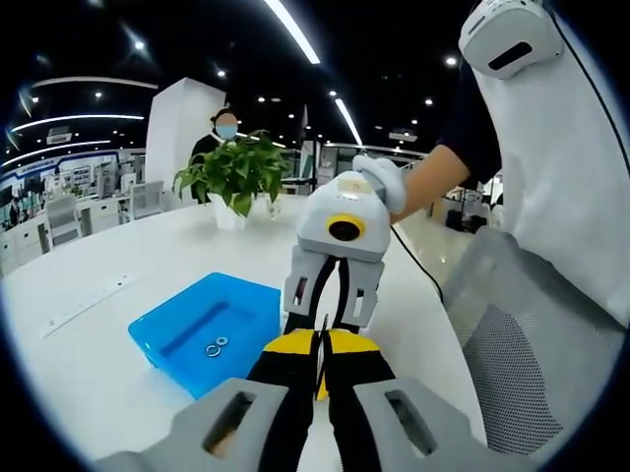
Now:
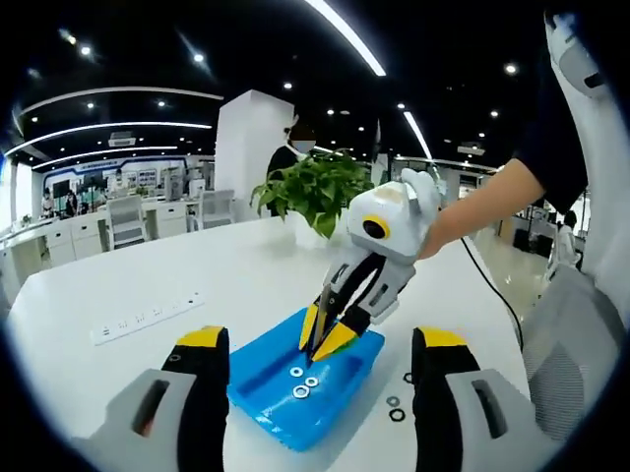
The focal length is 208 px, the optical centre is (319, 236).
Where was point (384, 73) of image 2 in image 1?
[318, 61]
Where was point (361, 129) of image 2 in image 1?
[291, 116]
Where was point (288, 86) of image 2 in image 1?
[222, 73]
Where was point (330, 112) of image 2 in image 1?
[261, 100]
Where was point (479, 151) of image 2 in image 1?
[411, 138]
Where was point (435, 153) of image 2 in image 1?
[366, 140]
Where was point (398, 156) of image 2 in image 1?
[327, 143]
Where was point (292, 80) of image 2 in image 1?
[227, 67]
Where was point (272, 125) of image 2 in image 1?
[202, 114]
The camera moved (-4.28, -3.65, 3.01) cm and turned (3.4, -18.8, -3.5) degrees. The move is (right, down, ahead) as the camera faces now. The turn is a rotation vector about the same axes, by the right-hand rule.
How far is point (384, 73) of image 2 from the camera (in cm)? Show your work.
In image 1: (318, 61)
Lens distortion: too large to triangulate
Depth ≈ 197.4 cm
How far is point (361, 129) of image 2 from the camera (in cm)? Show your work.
In image 1: (291, 116)
Lens distortion: too large to triangulate
Depth ≈ 470.2 cm
